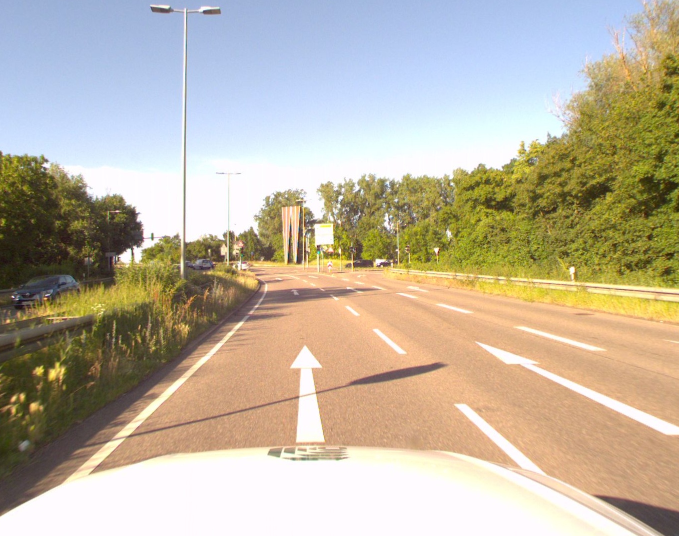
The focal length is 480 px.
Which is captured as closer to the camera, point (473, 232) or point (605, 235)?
point (605, 235)

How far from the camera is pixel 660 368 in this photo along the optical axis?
691cm

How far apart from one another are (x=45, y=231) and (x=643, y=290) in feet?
109

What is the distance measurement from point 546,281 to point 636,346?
10019 millimetres

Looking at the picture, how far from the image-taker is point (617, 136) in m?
22.8

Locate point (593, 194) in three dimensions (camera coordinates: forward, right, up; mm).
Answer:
(23295, 11547, 3366)

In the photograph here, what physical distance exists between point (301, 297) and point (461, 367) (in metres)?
14.5

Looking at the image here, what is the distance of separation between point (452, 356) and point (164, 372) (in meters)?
4.36

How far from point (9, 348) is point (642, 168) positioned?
60.4 feet

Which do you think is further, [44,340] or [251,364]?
[251,364]

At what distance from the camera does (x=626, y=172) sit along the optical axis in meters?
18.0

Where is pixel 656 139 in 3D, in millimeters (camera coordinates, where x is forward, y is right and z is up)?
(16718, 10265, 4161)

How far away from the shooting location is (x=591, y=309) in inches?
579

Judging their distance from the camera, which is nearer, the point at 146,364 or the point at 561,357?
the point at 146,364

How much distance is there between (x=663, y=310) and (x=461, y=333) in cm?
568

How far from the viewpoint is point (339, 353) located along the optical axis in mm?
8107

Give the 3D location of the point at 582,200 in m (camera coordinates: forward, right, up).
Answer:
(22.52, 10.68, 2.99)

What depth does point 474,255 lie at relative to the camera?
1315 inches

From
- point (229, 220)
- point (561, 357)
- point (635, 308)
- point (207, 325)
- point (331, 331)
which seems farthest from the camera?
point (229, 220)

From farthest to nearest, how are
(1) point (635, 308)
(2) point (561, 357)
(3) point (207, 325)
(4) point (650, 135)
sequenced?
(4) point (650, 135) > (1) point (635, 308) > (3) point (207, 325) > (2) point (561, 357)

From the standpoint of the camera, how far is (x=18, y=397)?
13.9 feet

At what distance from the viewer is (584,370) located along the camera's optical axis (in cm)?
675

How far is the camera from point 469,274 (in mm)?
24558
